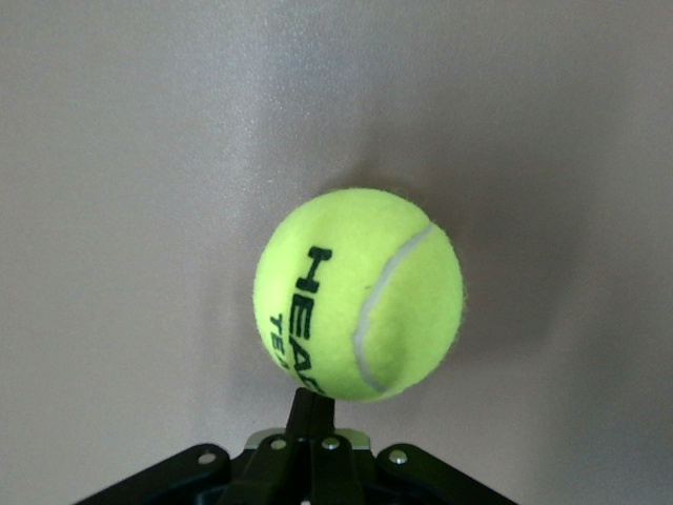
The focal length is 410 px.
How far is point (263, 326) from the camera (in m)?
0.124
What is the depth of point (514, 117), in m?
0.137
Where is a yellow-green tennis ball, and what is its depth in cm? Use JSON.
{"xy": [359, 295], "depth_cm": 10.9}
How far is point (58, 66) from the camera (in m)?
0.137
